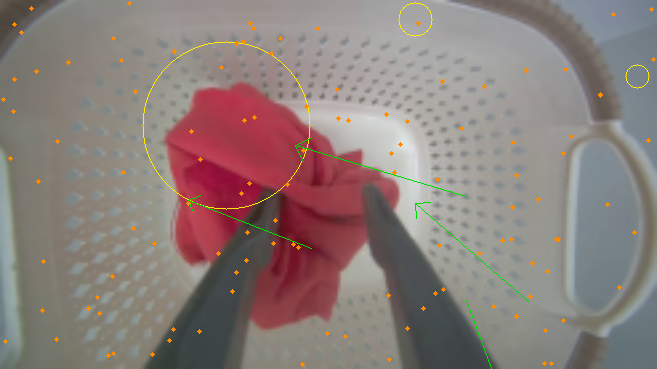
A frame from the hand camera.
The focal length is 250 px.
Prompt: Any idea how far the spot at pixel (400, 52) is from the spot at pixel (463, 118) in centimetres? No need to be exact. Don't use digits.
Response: nine centimetres

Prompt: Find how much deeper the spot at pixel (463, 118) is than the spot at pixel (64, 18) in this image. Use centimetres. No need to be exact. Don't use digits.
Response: twelve centimetres

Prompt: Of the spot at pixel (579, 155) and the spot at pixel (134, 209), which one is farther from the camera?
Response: the spot at pixel (134, 209)

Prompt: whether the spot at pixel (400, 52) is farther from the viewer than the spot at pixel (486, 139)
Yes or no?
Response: no

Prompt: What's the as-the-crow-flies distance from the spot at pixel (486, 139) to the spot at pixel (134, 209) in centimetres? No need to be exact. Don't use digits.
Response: twenty-seven centimetres

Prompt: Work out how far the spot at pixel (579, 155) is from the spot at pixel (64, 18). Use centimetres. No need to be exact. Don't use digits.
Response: twenty-seven centimetres

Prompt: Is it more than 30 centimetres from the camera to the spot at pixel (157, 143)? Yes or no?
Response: no

